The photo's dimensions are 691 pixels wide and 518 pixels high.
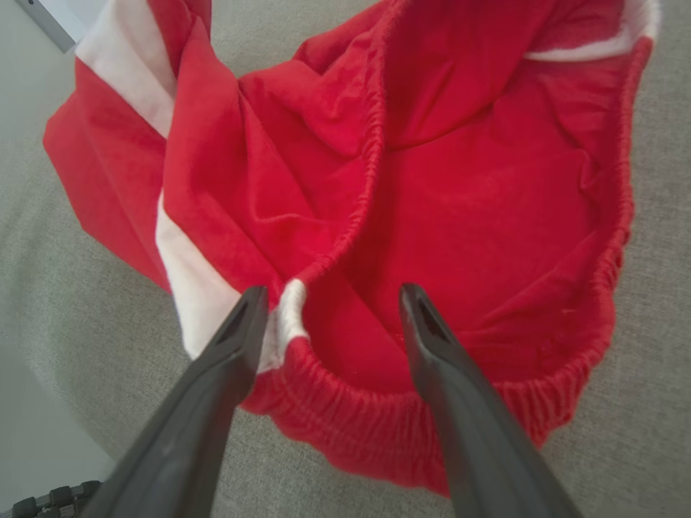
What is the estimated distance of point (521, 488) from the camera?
0.056 meters

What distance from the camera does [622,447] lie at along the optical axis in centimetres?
10.0

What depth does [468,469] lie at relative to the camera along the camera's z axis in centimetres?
6.2

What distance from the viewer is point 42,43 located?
84.5 cm

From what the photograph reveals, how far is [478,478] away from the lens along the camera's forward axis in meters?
0.060
